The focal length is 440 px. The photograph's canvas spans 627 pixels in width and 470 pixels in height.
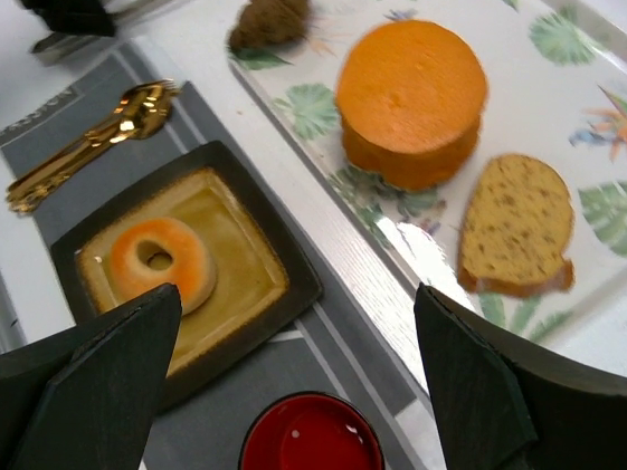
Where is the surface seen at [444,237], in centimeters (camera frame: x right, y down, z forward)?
(11.2, 0.2, 37.6)

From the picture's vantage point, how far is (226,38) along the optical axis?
1.664 feet

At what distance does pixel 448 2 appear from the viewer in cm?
46.8

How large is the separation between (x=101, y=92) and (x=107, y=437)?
19.30 inches

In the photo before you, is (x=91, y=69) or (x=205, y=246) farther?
(x=91, y=69)

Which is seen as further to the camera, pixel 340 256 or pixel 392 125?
pixel 340 256

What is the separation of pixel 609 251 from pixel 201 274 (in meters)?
0.33

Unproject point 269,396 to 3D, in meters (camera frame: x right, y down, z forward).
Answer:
(-0.035, 0.131, 0.350)

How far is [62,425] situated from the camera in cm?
7.7

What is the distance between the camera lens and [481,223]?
0.35 meters

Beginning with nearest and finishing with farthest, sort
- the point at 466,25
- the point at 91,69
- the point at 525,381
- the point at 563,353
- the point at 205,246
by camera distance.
1. the point at 525,381
2. the point at 563,353
3. the point at 205,246
4. the point at 466,25
5. the point at 91,69

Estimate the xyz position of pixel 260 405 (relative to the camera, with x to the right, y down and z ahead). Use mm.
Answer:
(-42, 138, 349)

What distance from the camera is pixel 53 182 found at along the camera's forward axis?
463 millimetres

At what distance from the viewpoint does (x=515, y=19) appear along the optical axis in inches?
17.57

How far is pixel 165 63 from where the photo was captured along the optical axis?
0.50 metres

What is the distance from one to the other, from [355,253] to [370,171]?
79mm

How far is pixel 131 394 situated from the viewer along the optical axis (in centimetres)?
10.7

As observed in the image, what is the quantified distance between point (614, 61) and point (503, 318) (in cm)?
27.4

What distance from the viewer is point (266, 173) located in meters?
0.43

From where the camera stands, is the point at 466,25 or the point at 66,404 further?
the point at 466,25

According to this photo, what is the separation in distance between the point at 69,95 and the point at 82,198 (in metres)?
0.14

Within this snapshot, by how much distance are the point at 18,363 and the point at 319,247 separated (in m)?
0.32

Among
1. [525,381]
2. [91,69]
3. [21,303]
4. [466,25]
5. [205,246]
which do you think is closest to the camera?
[525,381]
